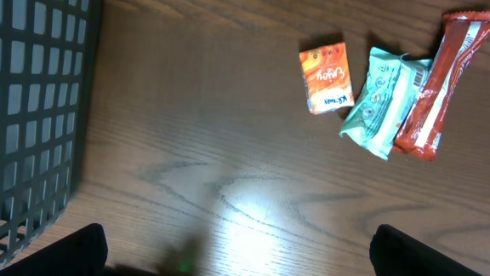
Sliding the camera sideways to get the mint-green packet at (397, 77) out of the shot quickest, which way should it move, right or left?
Answer: Left.
To centre the package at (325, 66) in view, should the wrist camera pan left or right?
Answer: Right.
